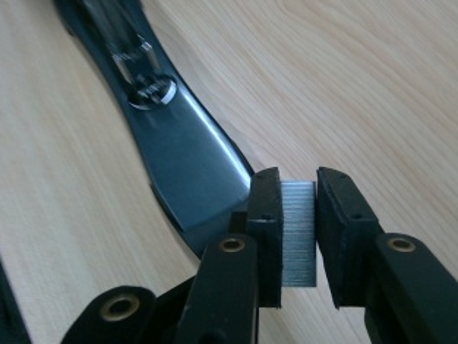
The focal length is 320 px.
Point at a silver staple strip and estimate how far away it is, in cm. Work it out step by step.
Location: (296, 189)
Edge pixels: (297, 180), (299, 286)
Apparent size = √((299 − 297)² + (286 − 180)²) = 106 px
True size ≈ 3.4 cm
Depth = focal length × true size ÷ apparent size = 320 × 3.4 ÷ 106 = 10.3 cm
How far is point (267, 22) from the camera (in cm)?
22.6
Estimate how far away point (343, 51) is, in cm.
21.9
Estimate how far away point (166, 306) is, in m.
0.064
